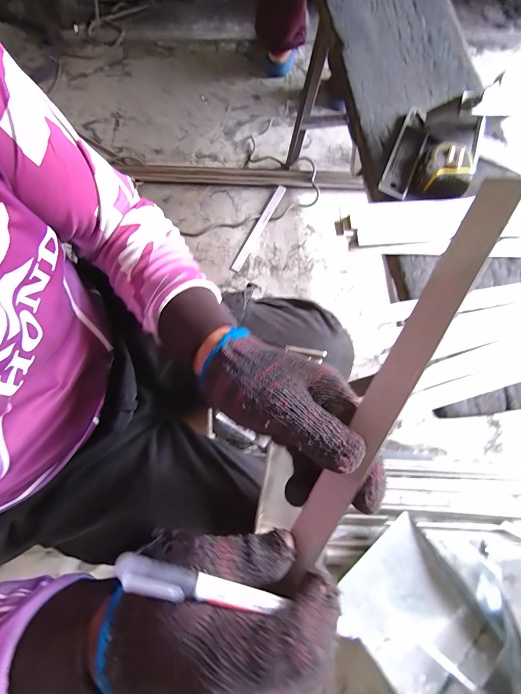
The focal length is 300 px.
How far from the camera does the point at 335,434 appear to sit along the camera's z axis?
18.4 cm

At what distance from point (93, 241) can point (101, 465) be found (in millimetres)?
251

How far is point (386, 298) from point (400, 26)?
56.2 cm

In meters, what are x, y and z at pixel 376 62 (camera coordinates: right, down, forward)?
(0.212, -0.523, 0.547)

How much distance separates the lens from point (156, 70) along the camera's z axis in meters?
1.06

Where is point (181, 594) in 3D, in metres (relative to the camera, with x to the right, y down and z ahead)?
(-0.043, 0.136, 0.164)

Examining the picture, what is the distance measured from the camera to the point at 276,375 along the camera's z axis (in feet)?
0.64

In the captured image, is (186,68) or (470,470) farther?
(186,68)

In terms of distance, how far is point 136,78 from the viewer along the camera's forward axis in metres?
1.04

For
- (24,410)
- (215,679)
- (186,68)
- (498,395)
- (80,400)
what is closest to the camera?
(215,679)

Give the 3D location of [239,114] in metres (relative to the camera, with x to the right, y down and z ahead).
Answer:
(-0.071, -0.794, 1.018)

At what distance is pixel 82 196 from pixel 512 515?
1.04 metres

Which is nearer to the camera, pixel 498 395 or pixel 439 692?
pixel 498 395

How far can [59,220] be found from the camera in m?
0.26

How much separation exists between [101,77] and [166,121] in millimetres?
299

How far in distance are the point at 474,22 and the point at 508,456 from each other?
4.875 ft

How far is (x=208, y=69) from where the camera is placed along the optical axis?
106.9cm

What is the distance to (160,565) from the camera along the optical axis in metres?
0.17

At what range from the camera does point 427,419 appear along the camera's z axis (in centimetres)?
77.7

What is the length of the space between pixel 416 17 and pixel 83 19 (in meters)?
1.22

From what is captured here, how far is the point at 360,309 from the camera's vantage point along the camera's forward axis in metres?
0.89

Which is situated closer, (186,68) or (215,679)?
(215,679)

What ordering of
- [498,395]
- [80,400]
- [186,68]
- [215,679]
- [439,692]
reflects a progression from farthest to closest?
[186,68]
[439,692]
[498,395]
[80,400]
[215,679]
